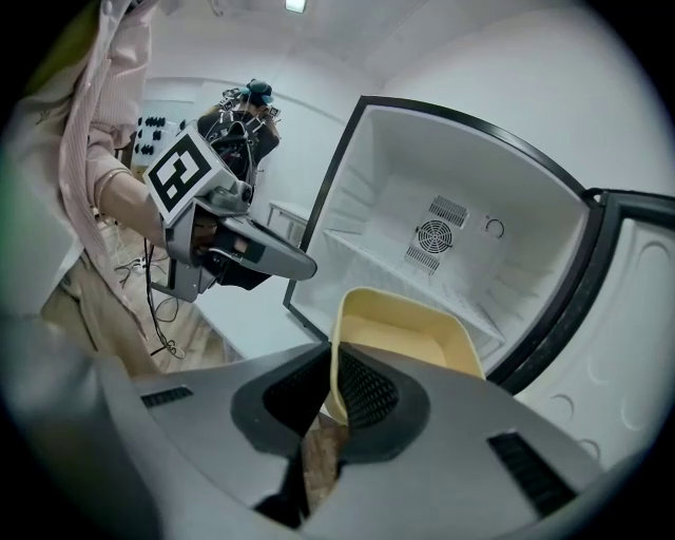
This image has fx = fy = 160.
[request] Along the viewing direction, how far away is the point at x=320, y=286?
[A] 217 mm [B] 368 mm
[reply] B
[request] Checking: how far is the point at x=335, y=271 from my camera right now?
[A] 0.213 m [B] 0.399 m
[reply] B
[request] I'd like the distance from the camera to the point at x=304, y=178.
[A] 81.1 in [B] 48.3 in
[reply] A
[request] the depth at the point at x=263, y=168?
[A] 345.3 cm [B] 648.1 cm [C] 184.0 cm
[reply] C
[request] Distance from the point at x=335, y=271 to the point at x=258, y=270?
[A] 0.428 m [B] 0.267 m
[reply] B
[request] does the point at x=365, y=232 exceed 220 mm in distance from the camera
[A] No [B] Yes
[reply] B
